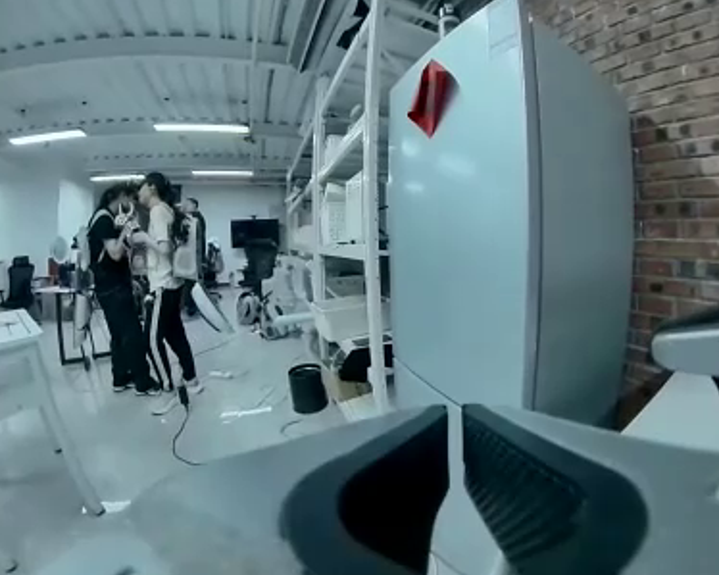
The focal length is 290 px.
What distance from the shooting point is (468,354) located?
55.8 centimetres

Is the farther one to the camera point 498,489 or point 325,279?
point 325,279

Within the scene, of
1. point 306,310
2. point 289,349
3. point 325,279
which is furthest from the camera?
point 289,349

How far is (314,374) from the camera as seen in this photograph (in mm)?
1782

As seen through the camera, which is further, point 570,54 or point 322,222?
point 322,222

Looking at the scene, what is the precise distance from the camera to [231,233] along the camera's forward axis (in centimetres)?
409.9

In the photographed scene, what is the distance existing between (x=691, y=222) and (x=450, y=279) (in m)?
0.698

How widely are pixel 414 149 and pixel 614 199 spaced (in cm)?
52.1

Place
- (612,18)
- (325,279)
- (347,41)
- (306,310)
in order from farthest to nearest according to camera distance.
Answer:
(306,310) > (325,279) > (347,41) > (612,18)

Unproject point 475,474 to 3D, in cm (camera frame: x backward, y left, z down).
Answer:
(-9.5, -3.9, 7.2)

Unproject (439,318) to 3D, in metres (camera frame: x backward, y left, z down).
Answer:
(-0.642, -0.178, 0.073)

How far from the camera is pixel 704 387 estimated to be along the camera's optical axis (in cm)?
30.4

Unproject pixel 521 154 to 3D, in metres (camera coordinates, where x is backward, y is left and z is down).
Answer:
(-0.371, -0.244, -0.208)

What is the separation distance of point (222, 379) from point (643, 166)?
9.044ft

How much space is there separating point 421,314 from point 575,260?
1.259 ft

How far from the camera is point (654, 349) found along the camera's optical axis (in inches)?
4.73

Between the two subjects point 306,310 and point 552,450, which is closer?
point 552,450

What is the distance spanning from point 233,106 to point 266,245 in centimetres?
187.7

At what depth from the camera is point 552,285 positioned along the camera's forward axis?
436mm

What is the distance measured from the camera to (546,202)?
1.320ft

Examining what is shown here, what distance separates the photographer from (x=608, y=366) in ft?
1.924

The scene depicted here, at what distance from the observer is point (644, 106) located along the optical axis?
475 millimetres

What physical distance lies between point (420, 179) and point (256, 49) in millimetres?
2451
